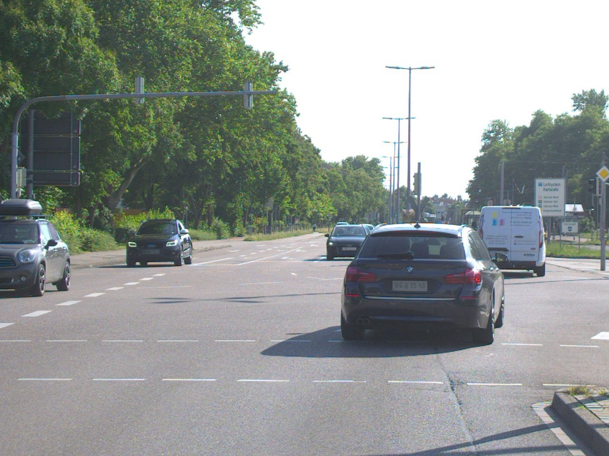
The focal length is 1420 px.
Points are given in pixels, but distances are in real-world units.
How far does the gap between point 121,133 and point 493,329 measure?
5580 cm

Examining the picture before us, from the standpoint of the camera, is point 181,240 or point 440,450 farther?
point 181,240

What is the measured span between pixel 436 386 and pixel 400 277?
3.50 m

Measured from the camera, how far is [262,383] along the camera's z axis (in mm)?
12935

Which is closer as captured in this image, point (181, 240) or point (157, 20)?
point (181, 240)

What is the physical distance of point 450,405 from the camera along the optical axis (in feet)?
37.9

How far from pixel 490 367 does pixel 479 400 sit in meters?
2.81

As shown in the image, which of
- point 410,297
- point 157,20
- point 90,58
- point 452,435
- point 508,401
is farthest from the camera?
point 157,20

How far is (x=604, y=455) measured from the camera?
9.20m

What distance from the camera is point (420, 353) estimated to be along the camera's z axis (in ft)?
52.1

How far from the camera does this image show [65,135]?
52.8 meters

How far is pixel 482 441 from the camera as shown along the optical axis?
9831mm

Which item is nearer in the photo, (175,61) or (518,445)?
(518,445)

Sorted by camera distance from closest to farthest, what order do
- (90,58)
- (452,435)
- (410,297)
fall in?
(452,435) → (410,297) → (90,58)

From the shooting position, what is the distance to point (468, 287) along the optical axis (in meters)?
16.1

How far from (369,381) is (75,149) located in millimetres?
40969

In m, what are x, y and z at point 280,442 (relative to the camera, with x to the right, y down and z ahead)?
(-0.16, 1.44, 9.60)

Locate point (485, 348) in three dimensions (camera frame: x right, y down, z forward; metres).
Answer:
(2.12, 1.41, 16.62)

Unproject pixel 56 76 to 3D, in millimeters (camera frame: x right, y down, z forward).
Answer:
(-8750, -5336, 50382)

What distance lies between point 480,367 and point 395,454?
5.66 meters

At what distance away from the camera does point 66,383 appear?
42.1ft

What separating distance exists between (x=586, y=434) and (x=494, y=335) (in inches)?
267

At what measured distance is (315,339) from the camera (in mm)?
17434
